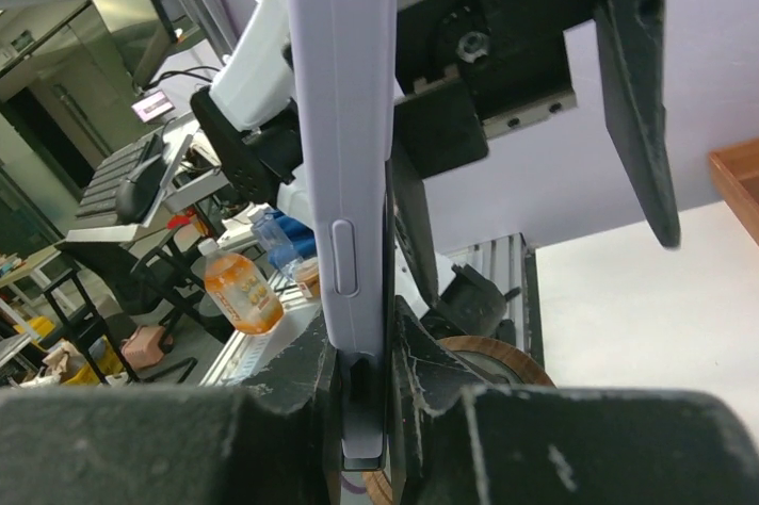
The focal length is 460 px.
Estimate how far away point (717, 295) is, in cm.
48.5
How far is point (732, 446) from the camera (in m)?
0.032
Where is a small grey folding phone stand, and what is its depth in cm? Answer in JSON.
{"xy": [341, 22], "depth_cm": 5.8}
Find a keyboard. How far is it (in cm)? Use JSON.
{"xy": [96, 214], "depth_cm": 70.5}
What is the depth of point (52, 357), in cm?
253.7
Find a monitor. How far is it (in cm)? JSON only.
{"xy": [156, 35], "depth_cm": 57.9}
